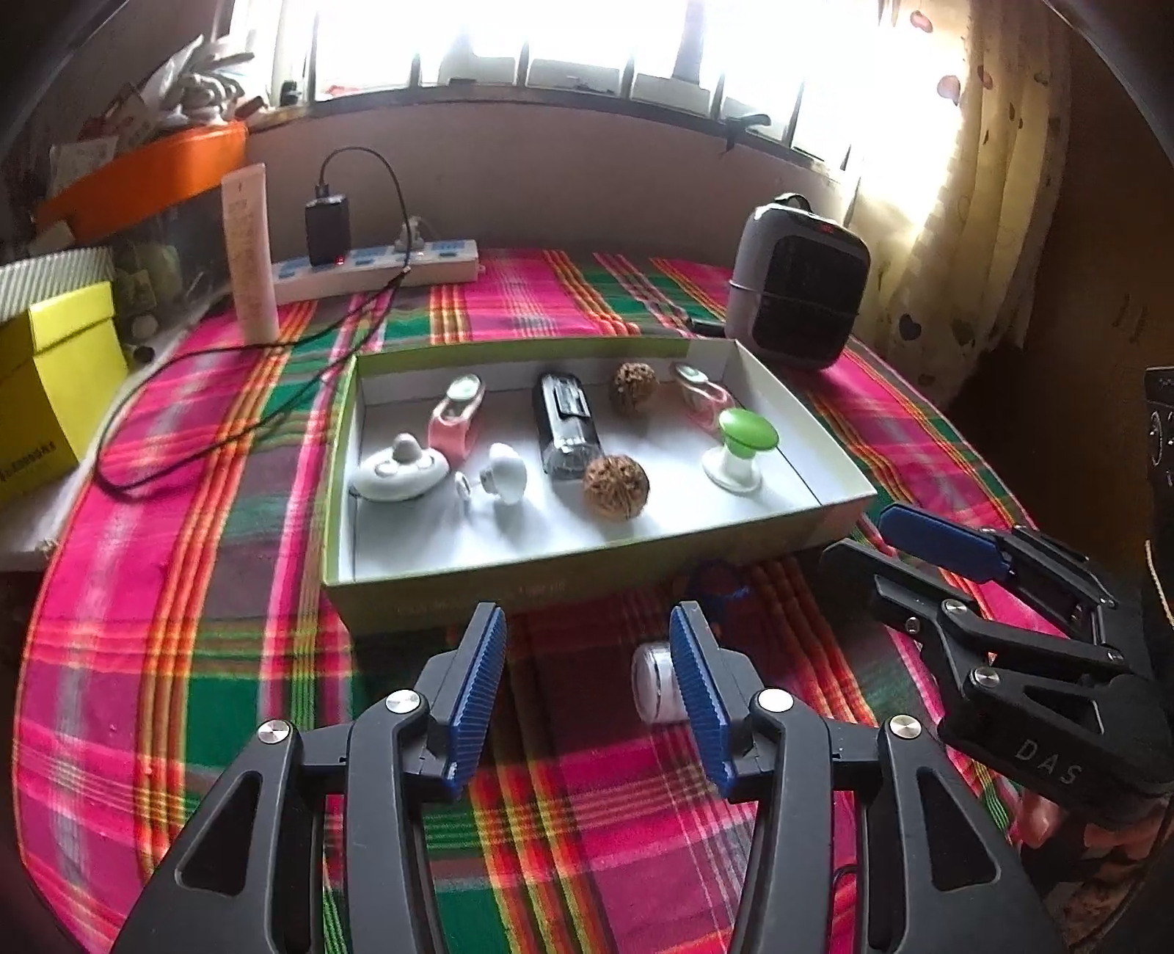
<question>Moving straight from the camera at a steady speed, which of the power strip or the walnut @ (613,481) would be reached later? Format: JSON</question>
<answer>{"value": "the power strip"}</answer>
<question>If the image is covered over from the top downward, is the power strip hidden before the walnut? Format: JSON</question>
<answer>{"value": "yes"}</answer>
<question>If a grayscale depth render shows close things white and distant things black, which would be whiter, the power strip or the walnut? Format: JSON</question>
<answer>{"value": "the walnut"}</answer>
